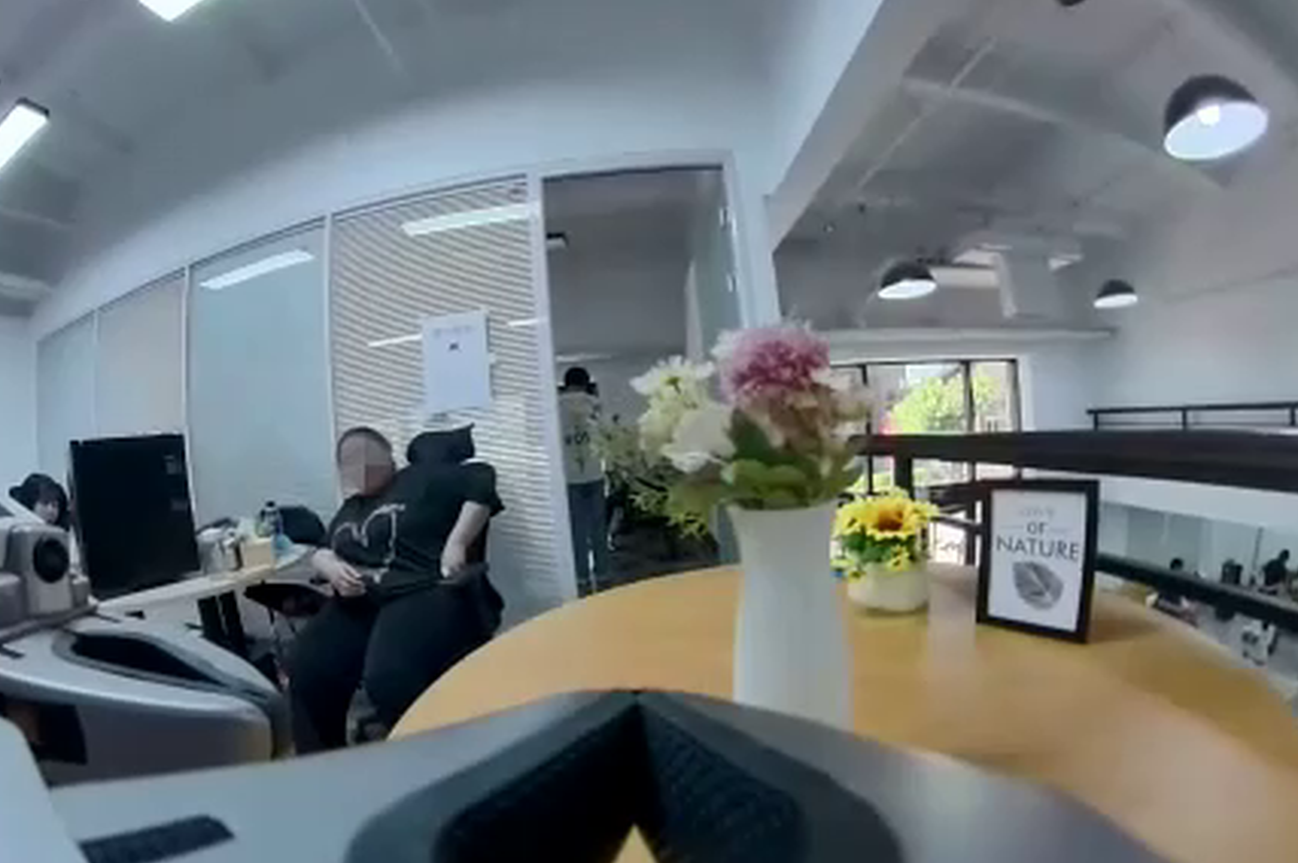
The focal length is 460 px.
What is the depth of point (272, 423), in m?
1.872
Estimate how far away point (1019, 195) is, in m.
3.006
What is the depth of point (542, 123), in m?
1.751
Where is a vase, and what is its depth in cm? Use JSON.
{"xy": [794, 654], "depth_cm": 26.7}
